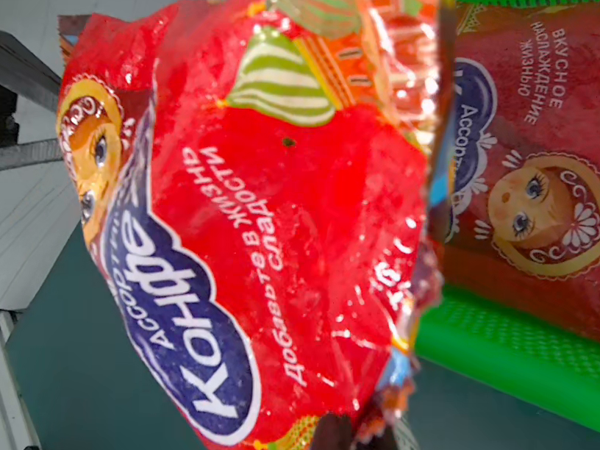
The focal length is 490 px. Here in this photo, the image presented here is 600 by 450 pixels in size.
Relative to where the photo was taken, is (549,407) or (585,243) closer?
(549,407)

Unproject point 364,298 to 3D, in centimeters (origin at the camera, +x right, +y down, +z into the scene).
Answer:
(1.1, 1.1, 8.6)

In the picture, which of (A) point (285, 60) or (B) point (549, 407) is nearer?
(A) point (285, 60)

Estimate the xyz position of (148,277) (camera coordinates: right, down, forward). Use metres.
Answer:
(-0.033, 0.010, 0.114)

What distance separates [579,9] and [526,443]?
253 millimetres

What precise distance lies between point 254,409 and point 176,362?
22mm

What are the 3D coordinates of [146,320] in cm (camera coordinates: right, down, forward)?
(-3.5, 2.0, 11.9)

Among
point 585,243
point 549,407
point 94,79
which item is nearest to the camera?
point 94,79

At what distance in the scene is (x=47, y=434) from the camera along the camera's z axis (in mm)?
566

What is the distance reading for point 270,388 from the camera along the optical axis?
0.335ft

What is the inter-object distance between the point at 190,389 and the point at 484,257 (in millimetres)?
225

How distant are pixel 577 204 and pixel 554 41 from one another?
0.320 feet

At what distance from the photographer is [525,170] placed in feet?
0.921

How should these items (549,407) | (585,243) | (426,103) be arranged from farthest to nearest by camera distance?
(585,243)
(549,407)
(426,103)

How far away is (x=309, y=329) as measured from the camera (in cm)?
9.5

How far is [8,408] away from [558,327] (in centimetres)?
61.1

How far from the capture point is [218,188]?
10.2 centimetres

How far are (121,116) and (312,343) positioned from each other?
0.105 metres

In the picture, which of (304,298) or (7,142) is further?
(7,142)

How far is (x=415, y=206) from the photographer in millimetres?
79

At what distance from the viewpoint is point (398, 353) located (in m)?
0.082

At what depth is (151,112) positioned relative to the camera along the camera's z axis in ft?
0.397

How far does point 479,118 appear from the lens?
0.979ft
